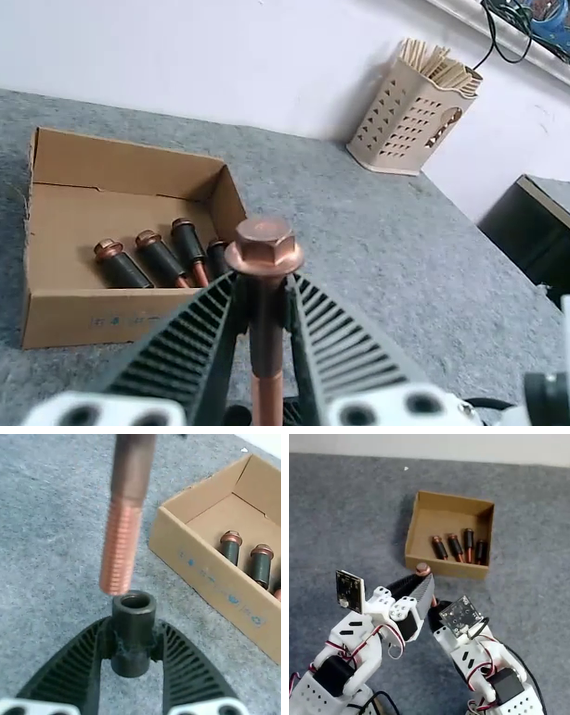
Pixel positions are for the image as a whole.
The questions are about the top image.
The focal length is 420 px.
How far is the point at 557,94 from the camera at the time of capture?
0.922 m

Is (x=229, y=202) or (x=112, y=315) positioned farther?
(x=229, y=202)

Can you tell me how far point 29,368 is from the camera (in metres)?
0.230

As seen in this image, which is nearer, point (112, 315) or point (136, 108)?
point (112, 315)

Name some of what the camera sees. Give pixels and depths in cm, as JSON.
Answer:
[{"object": "bolt", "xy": [263, 261], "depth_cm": 11.8}]

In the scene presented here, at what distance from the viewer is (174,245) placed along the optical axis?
1.131 feet

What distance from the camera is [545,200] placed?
1.143 meters

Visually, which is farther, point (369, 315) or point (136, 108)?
point (136, 108)

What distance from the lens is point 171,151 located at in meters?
0.356

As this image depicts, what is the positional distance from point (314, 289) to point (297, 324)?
15mm

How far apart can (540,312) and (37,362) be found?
0.581 metres

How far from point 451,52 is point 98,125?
529 mm

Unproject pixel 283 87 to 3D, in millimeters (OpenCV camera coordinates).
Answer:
(-2, -168, 556)

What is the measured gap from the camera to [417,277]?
1.588 ft

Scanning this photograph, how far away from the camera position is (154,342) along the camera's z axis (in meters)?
0.095

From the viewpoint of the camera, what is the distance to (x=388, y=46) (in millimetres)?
593

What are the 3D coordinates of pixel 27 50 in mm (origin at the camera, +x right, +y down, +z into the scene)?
(-240, -152, 390)

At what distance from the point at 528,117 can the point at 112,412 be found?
105.8 centimetres
